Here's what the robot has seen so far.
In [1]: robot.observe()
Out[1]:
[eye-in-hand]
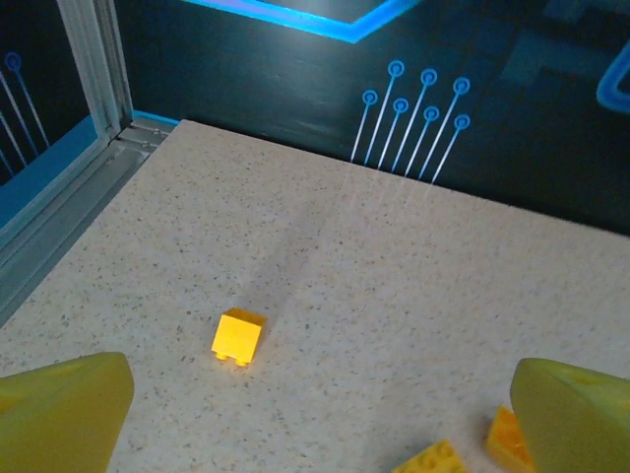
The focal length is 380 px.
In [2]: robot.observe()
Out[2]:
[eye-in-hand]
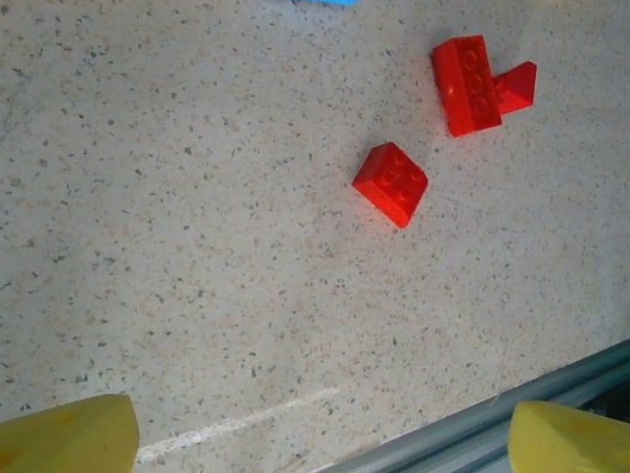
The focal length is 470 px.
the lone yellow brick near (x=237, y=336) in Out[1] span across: 1.3 inches
